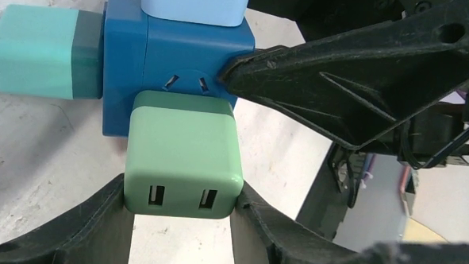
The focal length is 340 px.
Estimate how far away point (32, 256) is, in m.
0.064
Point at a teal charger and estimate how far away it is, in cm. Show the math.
Location: (44, 47)
Edges: (43, 96), (49, 7)
Span in pixels = sqrt((49 - 43)^2 + (96 - 7)^2) = 89 px
True span ≈ 4.0 cm
Depth = focal length * true span / span in pixels = 340 * 4.0 / 89 = 15.3 cm
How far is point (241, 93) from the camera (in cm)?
14.1
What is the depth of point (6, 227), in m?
0.176
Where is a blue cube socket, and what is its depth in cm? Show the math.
Location: (166, 55)
Edges: (104, 52), (236, 56)
Span in pixels = sqrt((236 - 104)^2 + (56 - 52)^2) = 132 px
True span ≈ 5.1 cm
Depth = focal length * true span / span in pixels = 340 * 5.1 / 132 = 13.1 cm
